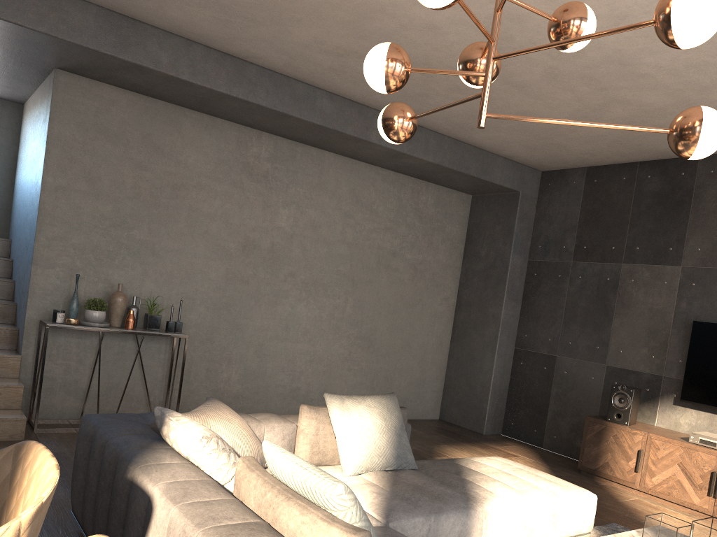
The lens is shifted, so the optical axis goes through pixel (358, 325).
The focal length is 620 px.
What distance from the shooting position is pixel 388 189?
265 inches

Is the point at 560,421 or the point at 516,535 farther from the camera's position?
the point at 560,421

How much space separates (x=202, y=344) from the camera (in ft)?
18.7

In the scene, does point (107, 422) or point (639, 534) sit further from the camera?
point (639, 534)

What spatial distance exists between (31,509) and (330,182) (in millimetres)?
5266

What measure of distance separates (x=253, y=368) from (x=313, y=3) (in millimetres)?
3386

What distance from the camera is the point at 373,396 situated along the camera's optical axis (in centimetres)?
373

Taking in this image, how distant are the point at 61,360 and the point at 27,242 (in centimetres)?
101

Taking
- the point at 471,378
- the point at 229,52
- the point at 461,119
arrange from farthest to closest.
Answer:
the point at 471,378
the point at 461,119
the point at 229,52

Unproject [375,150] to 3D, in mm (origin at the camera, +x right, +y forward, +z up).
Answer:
(164, 5918, 1672)

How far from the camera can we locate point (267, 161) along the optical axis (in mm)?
5853

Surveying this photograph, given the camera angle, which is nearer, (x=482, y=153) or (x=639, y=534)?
(x=639, y=534)

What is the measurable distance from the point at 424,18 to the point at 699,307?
3.60 metres

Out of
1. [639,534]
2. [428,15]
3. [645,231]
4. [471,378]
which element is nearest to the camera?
[639,534]

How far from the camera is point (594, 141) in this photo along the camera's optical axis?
566 cm

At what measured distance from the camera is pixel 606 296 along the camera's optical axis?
20.5 ft

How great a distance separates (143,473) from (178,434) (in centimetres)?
24

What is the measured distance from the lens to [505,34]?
378cm

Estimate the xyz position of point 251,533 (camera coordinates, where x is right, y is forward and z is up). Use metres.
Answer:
(-0.32, 1.84, -0.62)

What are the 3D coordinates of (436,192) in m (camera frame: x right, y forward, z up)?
(0.90, 7.13, 1.53)

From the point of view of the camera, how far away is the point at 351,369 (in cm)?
672

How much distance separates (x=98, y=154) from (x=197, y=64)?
3.67 feet

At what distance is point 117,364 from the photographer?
5.27 m
